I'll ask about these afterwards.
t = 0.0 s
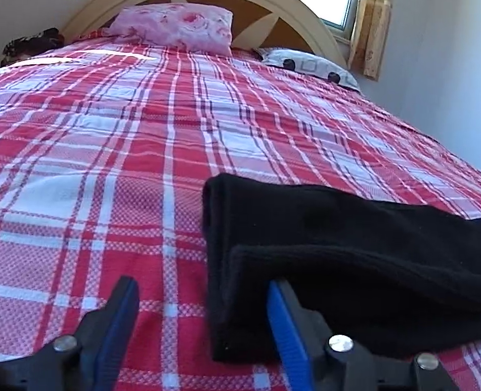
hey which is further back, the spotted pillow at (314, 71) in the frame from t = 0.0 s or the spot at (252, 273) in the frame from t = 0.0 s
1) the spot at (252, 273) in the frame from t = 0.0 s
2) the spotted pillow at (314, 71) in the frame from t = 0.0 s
2
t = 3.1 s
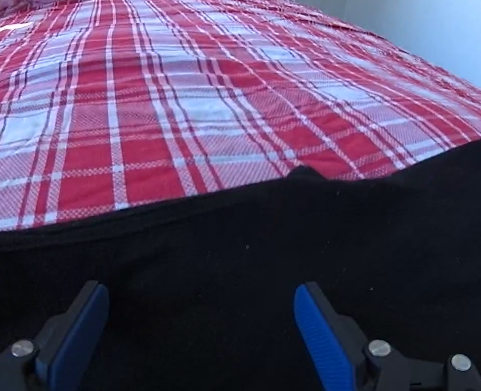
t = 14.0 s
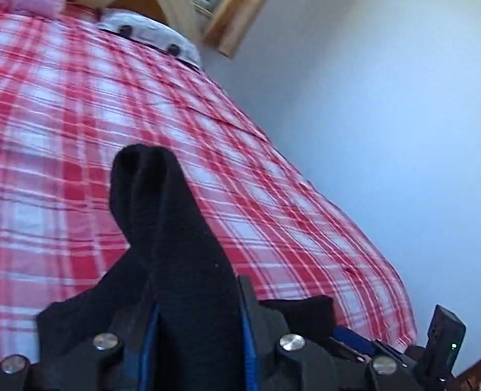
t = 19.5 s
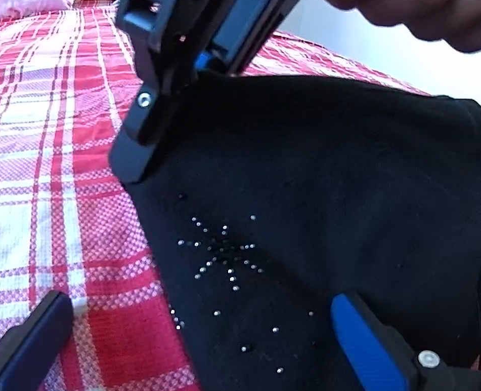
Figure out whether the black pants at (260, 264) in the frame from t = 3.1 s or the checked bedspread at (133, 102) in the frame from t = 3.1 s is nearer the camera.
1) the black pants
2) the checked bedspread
1
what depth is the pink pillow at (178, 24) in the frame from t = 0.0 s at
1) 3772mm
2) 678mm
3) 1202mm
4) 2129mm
3
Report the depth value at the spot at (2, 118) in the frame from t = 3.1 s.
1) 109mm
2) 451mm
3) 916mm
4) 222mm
4
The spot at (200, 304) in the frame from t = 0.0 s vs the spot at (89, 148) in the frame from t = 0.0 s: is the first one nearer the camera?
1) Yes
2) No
1
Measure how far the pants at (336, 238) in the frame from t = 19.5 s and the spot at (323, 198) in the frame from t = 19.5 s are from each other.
17mm
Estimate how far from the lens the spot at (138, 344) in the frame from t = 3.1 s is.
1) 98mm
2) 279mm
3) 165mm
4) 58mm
1
